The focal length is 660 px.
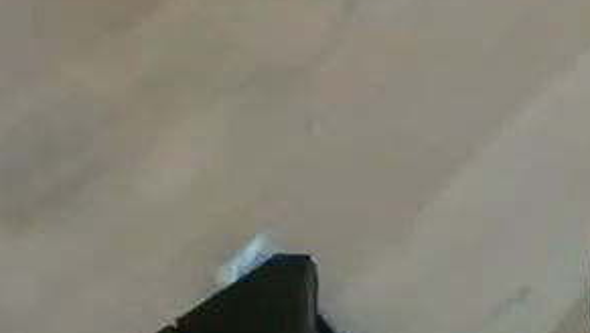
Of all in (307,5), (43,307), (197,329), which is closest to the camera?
(197,329)

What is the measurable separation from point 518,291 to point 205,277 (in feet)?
0.282

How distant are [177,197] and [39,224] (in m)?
0.034

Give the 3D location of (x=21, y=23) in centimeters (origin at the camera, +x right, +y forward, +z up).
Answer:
(-7.7, 20.0, 4.1)

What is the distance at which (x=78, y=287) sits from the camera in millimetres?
172

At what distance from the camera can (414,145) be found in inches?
7.69

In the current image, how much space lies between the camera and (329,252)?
18.0 centimetres

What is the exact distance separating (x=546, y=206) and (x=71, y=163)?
135mm

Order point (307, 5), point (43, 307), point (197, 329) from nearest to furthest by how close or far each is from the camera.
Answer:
point (197, 329) → point (43, 307) → point (307, 5)

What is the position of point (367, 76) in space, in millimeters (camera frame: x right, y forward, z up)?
(23, 203, 28)

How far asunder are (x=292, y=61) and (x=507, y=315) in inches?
3.85

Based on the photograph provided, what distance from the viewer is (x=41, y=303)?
0.170m

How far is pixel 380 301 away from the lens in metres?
0.176

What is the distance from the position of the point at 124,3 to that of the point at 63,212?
0.219ft

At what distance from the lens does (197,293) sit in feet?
0.569

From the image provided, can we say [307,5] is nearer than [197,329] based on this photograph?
No

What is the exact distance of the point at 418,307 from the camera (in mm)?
176

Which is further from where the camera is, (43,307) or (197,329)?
(43,307)

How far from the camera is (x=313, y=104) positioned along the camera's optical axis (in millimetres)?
198

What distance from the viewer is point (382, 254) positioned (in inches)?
7.15

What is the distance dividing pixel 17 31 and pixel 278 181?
86mm

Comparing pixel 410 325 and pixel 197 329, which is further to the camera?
pixel 410 325

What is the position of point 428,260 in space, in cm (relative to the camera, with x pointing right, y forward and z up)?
(3.8, 18.2, -2.6)
